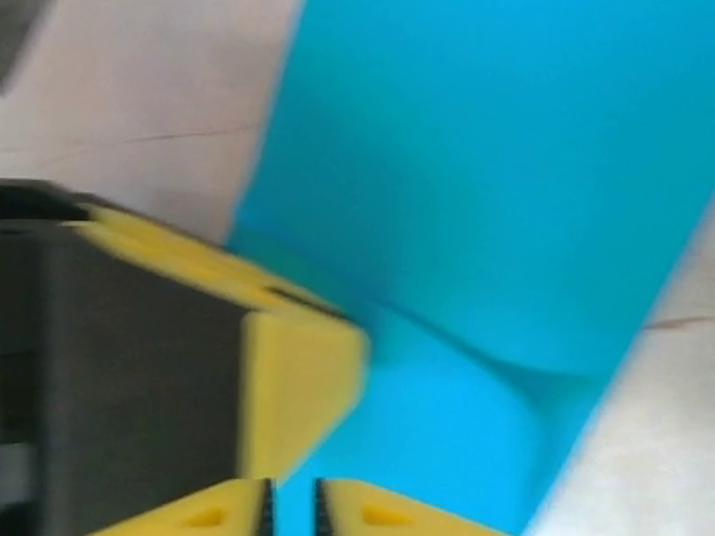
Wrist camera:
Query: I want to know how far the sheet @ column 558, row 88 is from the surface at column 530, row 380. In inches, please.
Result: 2.3 in
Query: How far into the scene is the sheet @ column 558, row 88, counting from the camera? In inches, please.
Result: 5.5 in
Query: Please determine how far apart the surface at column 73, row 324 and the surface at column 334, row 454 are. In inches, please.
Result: 3.1 in
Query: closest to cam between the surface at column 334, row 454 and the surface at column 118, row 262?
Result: the surface at column 118, row 262
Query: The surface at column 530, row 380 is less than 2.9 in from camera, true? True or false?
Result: false
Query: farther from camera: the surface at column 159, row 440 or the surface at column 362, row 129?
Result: the surface at column 362, row 129
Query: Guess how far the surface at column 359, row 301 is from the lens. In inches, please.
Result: 6.3 in
